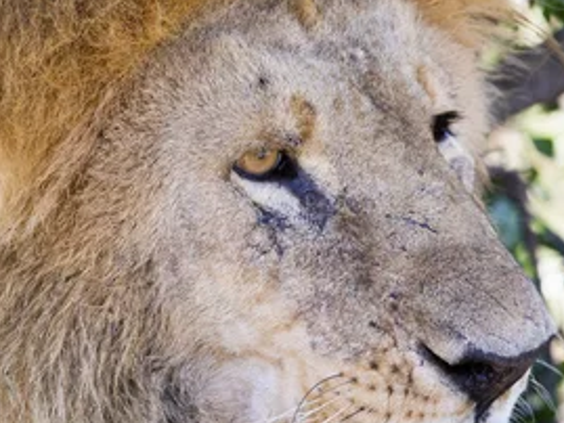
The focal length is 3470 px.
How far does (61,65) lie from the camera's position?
17.0ft

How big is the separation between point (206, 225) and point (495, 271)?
0.46 metres

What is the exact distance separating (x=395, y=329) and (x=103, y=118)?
589 mm

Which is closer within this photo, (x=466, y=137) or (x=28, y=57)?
(x=28, y=57)

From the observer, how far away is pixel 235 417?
5375mm

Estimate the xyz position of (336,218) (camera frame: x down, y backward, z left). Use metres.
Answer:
(0.01, -5.25, -0.08)

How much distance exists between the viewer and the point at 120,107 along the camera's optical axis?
5.31 m

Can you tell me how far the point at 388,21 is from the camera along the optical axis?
5.74 metres

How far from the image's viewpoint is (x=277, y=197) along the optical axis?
5268mm

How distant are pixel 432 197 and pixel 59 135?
22.8 inches

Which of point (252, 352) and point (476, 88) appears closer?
point (252, 352)

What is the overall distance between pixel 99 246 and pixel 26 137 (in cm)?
22

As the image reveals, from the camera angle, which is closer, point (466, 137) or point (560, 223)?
point (466, 137)

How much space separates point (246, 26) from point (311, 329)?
0.52m

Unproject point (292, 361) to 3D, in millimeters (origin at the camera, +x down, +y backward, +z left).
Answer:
(225, -5204, -16)

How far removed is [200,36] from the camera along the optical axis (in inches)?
210

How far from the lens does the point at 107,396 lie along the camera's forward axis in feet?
17.5

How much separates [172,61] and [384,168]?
36 centimetres

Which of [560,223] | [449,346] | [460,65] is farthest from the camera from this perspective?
[560,223]

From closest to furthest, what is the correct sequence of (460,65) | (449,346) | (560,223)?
(449,346)
(460,65)
(560,223)

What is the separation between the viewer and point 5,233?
5.26 m

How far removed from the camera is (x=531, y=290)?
514 cm

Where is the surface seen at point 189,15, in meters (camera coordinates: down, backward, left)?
(-0.30, -5.32, 0.14)
